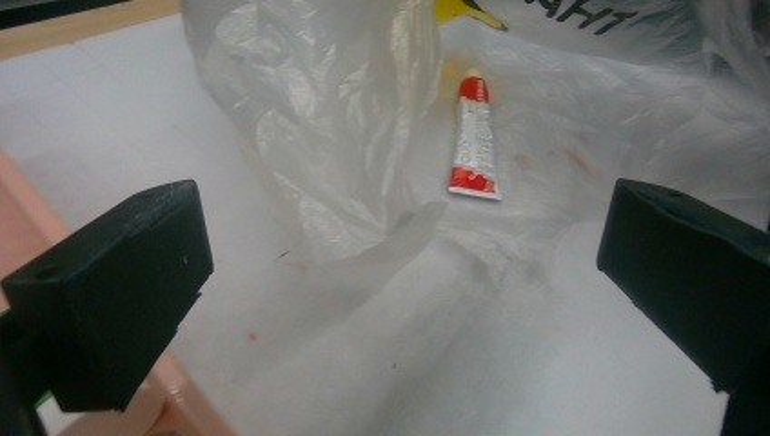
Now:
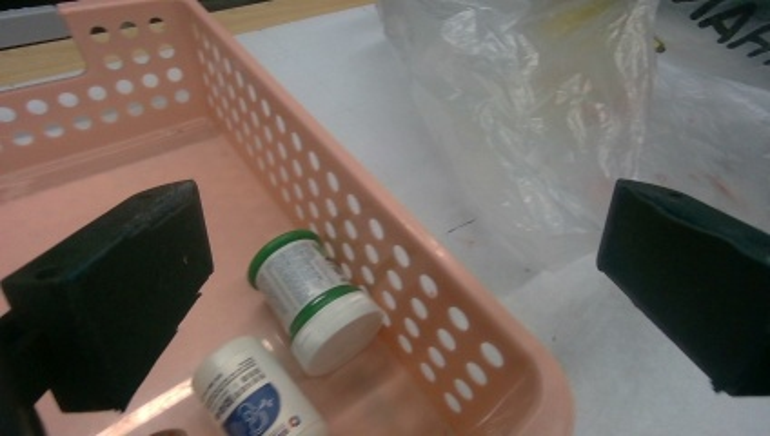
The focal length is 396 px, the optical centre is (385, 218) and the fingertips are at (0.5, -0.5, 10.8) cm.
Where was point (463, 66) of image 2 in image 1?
[246, 67]
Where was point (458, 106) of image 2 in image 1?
[243, 115]
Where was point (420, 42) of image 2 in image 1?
[201, 45]
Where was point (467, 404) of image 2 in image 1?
out of view
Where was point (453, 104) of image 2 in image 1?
[237, 113]
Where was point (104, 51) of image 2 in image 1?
out of view
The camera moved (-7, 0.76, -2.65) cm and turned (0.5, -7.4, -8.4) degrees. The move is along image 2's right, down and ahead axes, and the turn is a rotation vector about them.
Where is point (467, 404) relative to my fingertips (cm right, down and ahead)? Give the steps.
Same point in image 1: out of view, so can't triangulate
Depth ≈ 14.7 cm
Right of the camera = (x - centre x) · depth / focal length = (467 - 385) · 14.7 / 396 = 3.0 cm
Down from the camera = (y - centre y) · depth / focal length = (404 - 218) · 14.7 / 396 = 6.9 cm
Offset = (right, down, depth) - fingertips = (3.0, 6.9, 14.7) - (0.5, -0.5, 10.8) = (2.5, 7.4, 3.9) cm
Would closing now pinch that exact spot? no
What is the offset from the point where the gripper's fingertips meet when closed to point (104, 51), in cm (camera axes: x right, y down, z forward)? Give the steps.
Same point in image 1: out of view, so can't triangulate
Depth ≈ 22.4 cm
Right of the camera ≈ -16.1 cm
Down from the camera ≈ -9.6 cm
Offset = (right, down, depth) - fingertips = (-16.1, -9.6, 22.4) - (0.5, -0.5, 10.8) = (-16.6, -9.1, 11.6) cm
Would closing now pinch that exact spot? no
